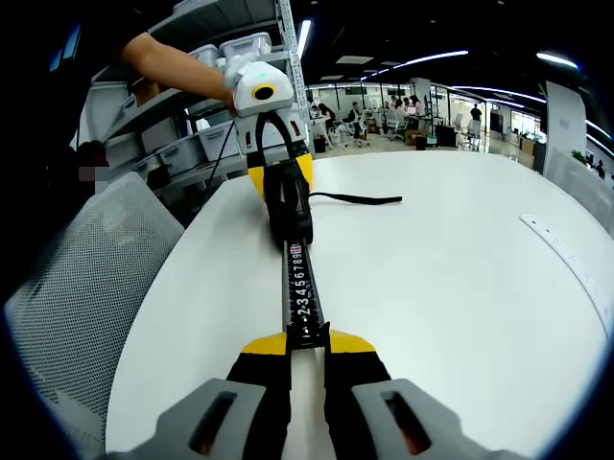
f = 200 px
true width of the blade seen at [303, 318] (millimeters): 25
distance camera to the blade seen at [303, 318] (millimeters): 125
